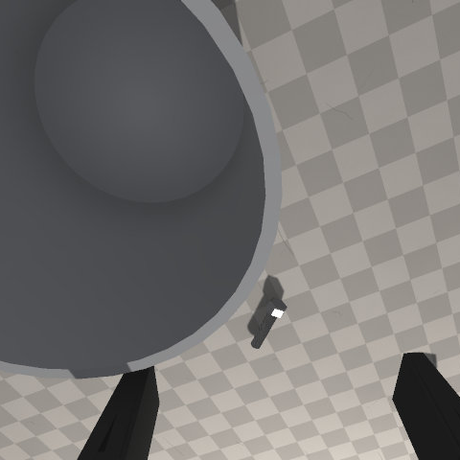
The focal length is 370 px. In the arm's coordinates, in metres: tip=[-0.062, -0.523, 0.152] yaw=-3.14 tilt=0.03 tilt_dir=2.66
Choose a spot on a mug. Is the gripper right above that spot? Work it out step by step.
Mug: pixel (96, 182)
Going straight down, the gripper lands at: (255, 229)
Gap right in the picture: about -0.072 m
Gap up in the picture: about 0.027 m
Picture right, in the arm's axes = (cos(yaw), sin(yaw)) = (cos(-3.14), sin(-3.14)) = (-1.000, -0.002)
Picture up, in the arm's axes = (-sin(yaw), cos(yaw)) = (0.002, -1.000)
Move = gap right * picture right + gap up * picture up = -0.072 * (-1.000, -0.002) + 0.027 * (0.002, -1.000) = (0.072, -0.027) m
New position = tip + move = (-0.062, -0.523) + (0.072, -0.027) = (0.010, -0.550) m
Distance to move = sqrt(0.072^2 + (-0.027)^2) = 0.077 m
Lined up (within 0.02 m)? 0.077 >= 0.02, so no
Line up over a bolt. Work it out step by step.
Bolt: pixel (272, 311)
Going straight down, the gripper lands at: (255, 229)
Gap right in the picture: about 0.009 m
Gap up in the picture: about -0.044 m
Picture right, in the arm's axes = (cos(yaw), sin(yaw)) = (cos(-3.14), sin(-3.14)) = (-1.000, -0.002)
Picture up, in the arm's axes = (-sin(yaw), cos(yaw)) = (0.002, -1.000)
Move = gap right * picture right + gap up * picture up = 0.009 * (-1.000, -0.002) + (-0.044) * (0.002, -1.000) = (-0.009, 0.044) m
New position = tip + move = (-0.062, -0.523) + (-0.009, 0.044) = (-0.071, -0.479) m
Distance to move = sqrt((-0.009)^2 + 0.044^2) = 0.045 m
Already lined up (within 0.02 m)? 0.045 >= 0.02, so no
